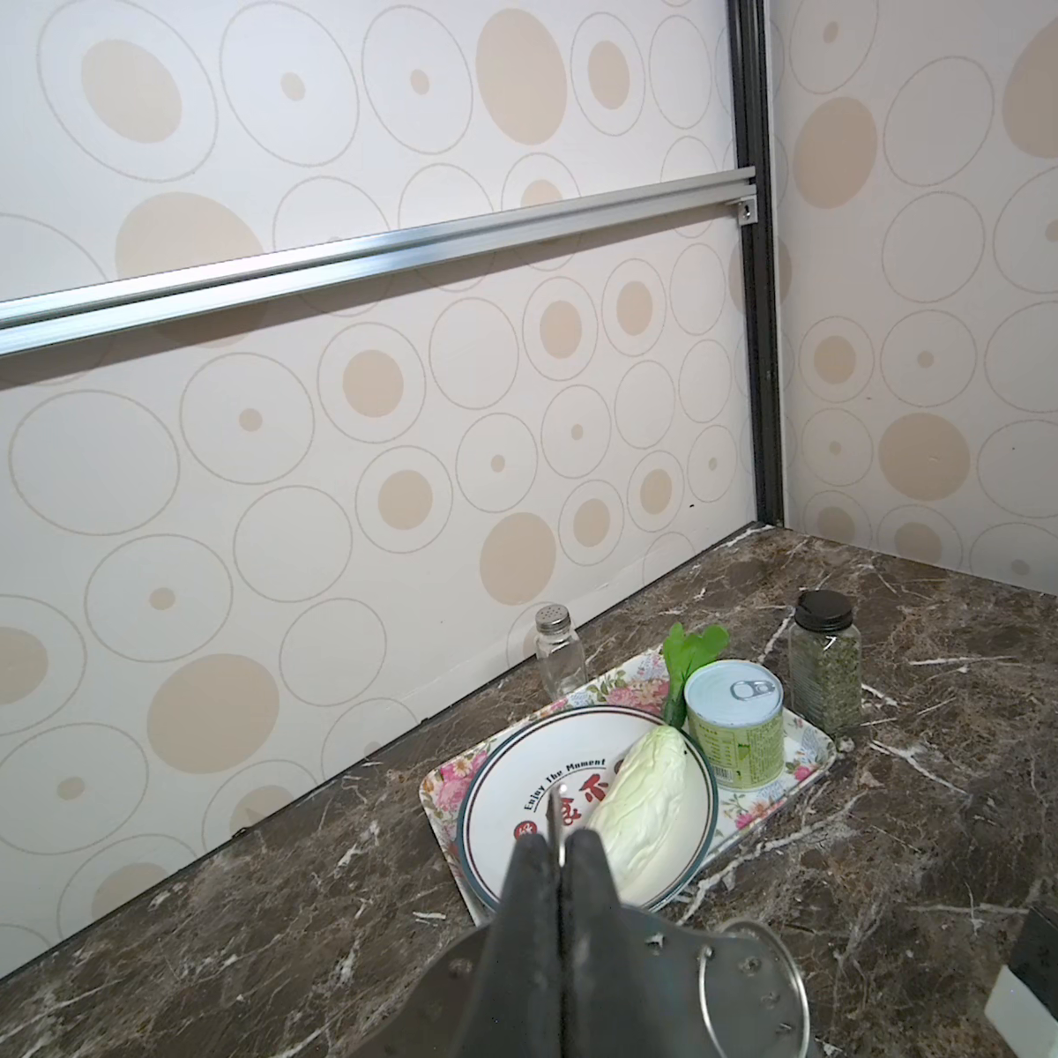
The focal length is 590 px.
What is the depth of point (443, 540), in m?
0.635
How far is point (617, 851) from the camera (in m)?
0.382
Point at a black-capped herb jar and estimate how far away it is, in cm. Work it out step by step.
Pixel: (822, 629)
Endpoints: (823, 589), (826, 733)
Span in pixels = √((826 - 823)² + (733 - 589)²) = 144 px
True span ≈ 11.3 cm
Distance from the camera = focal length · true span / span in pixels = 590 · 11.3 / 144 = 46.3 cm
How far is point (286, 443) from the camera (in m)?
0.526
